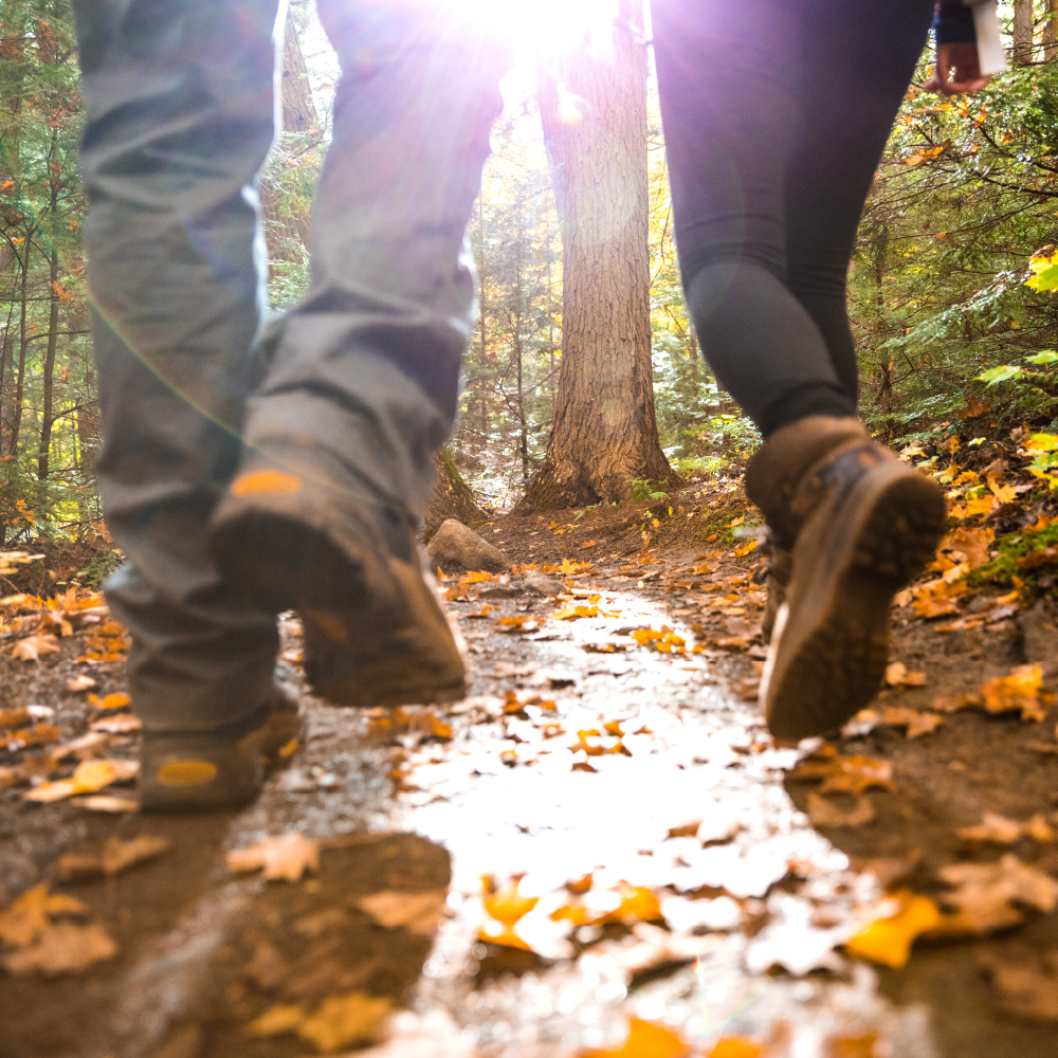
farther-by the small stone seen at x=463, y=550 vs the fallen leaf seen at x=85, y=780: 139 cm
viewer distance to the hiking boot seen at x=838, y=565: 84 cm
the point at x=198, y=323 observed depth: 87 cm
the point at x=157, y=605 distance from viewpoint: 86 cm
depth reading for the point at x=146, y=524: 86 cm
